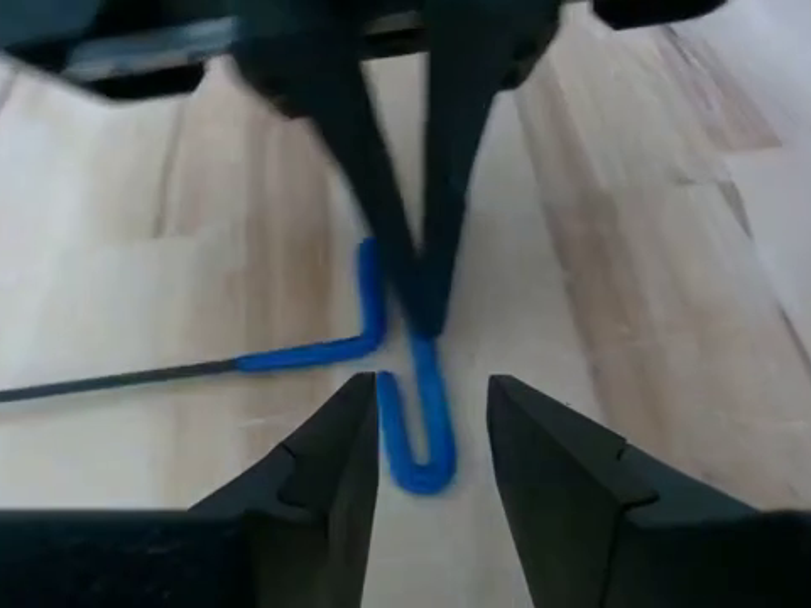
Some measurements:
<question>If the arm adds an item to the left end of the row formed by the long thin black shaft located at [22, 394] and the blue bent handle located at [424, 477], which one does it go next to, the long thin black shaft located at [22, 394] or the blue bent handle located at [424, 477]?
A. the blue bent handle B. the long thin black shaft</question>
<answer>B</answer>
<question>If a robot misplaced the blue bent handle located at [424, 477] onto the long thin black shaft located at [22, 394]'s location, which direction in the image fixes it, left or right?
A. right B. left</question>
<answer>A</answer>
